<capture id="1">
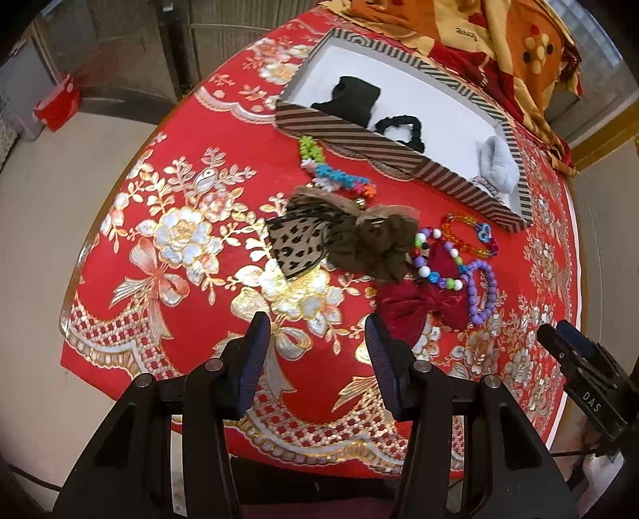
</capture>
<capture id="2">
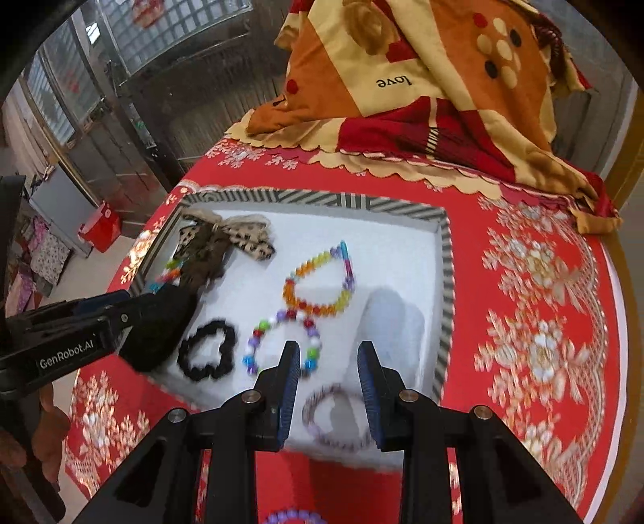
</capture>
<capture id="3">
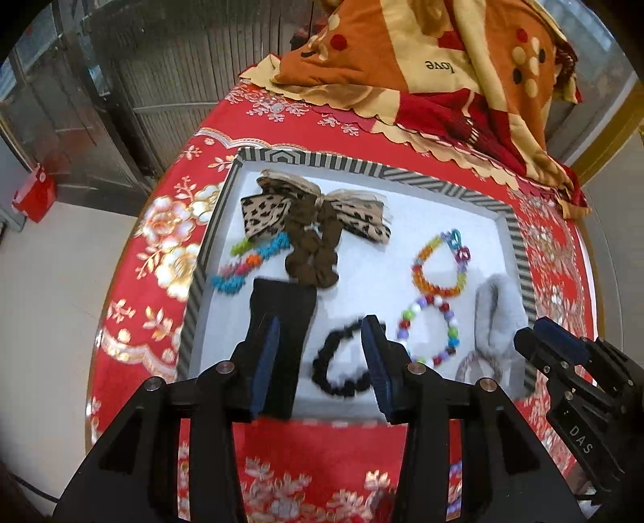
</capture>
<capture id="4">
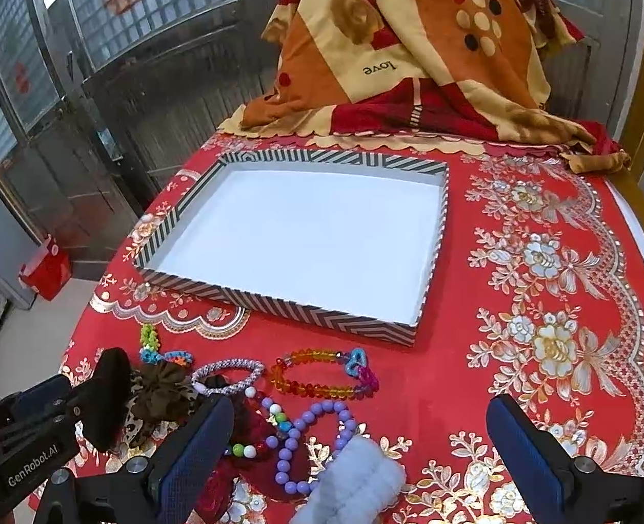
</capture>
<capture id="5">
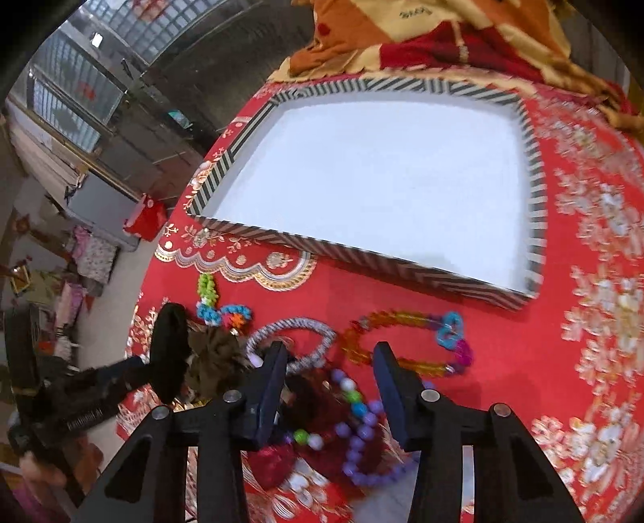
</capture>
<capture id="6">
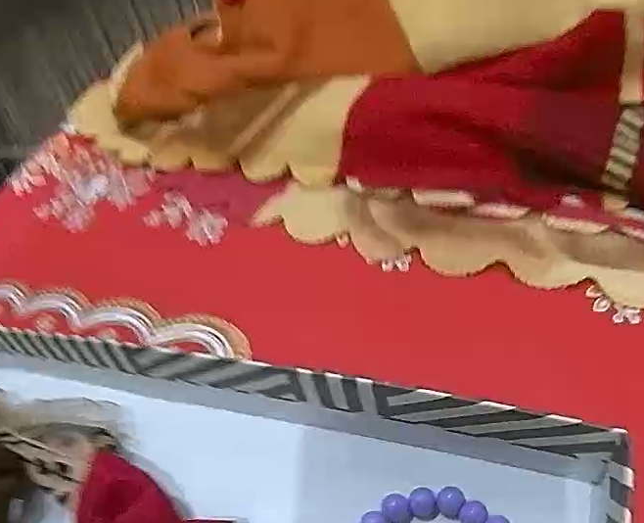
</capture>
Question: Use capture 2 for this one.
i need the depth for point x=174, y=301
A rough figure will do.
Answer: Approximately 217 mm.

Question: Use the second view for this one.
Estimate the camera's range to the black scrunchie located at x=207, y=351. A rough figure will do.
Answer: Approximately 216 mm.

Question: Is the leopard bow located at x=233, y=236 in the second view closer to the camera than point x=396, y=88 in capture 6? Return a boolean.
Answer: True

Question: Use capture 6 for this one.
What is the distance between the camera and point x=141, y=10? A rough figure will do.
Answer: Approximately 679 mm.

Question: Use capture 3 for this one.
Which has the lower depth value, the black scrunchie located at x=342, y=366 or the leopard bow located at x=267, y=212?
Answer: The black scrunchie.

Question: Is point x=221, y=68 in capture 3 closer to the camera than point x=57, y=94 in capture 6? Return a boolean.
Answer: True

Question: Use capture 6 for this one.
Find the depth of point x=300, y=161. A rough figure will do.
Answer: Approximately 322 mm.

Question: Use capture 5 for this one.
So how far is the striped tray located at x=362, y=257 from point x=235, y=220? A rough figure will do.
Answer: Approximately 167 mm.

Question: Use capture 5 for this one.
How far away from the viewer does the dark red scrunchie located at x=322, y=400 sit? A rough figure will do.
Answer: Approximately 146 mm.

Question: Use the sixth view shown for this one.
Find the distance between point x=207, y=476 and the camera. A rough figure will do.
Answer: Approximately 213 mm.

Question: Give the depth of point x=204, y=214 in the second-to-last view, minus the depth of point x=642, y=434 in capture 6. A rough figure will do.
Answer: 73 mm.

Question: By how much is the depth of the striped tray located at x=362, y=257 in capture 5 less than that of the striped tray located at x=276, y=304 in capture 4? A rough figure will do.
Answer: 107 mm.

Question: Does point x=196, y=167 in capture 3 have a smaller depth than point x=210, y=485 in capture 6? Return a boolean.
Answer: False

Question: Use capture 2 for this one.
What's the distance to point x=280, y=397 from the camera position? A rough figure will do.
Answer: Approximately 80 mm.

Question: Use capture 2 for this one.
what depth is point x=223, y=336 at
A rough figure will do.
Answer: Approximately 220 mm.

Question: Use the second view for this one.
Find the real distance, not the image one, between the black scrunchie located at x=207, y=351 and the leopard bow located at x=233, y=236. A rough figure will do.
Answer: Approximately 124 mm.

